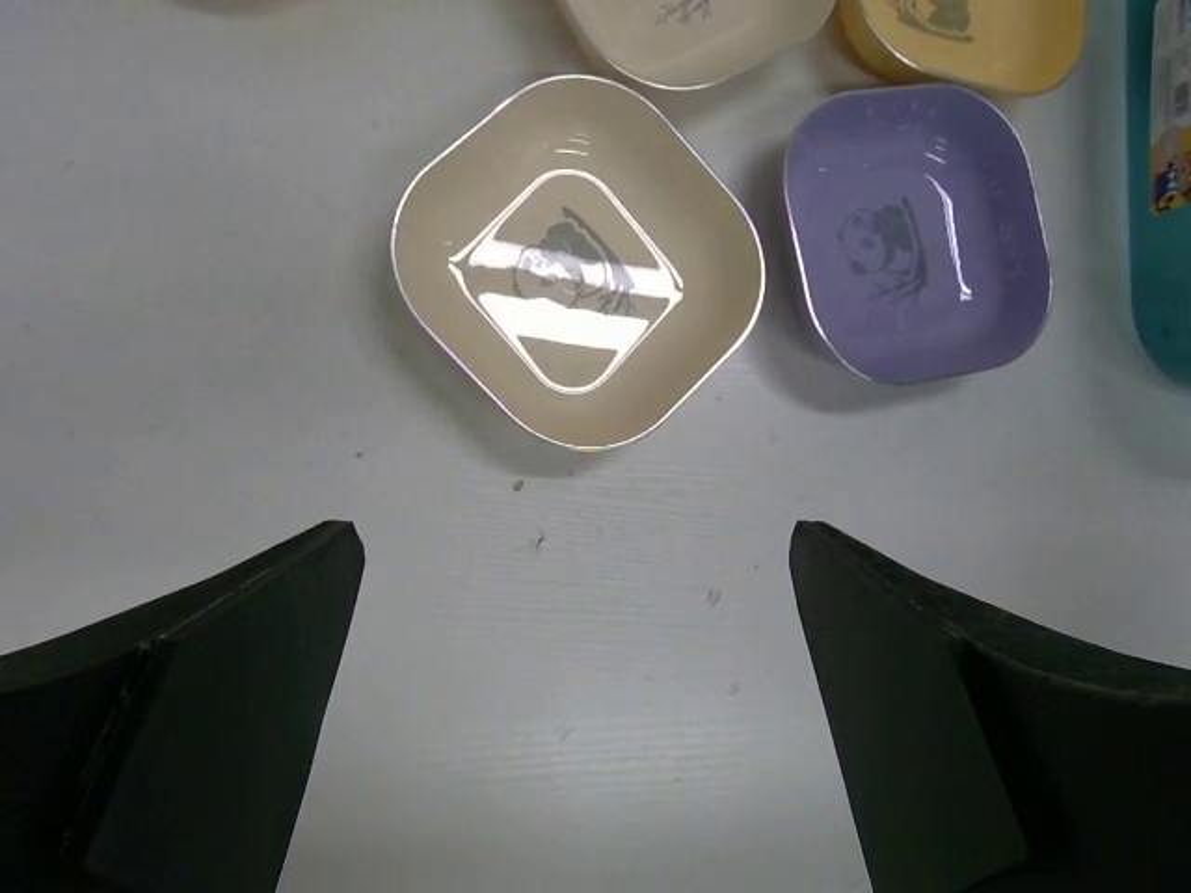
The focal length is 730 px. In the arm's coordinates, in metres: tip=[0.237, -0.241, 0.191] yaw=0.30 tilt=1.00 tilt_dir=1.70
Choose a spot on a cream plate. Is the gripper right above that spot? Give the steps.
Cream plate: pixel (579, 261)
Going straight down, the gripper lands at: (482, 527)
Error right in the picture ≈ 0.043 m
Error up in the picture ≈ 0.123 m
Picture right, in the arm's axes = (cos(yaw), sin(yaw)) = (cos(0.30), sin(0.30)) = (0.955, 0.296)
Picture up, in the arm's axes = (-sin(yaw), cos(yaw)) = (-0.296, 0.955)
Move = error right · picture right + error up · picture up = 0.043 · (0.955, 0.296) + 0.123 · (-0.296, 0.955) = (0.005, 0.130) m
Goal = tip + move = (0.237, -0.241) + (0.005, 0.130) = (0.242, -0.111) m
Length of the move = √(0.005² + 0.130²) = 0.130 m
Lined up (within 0.02 m)? 0.130 ≥ 0.02, so no
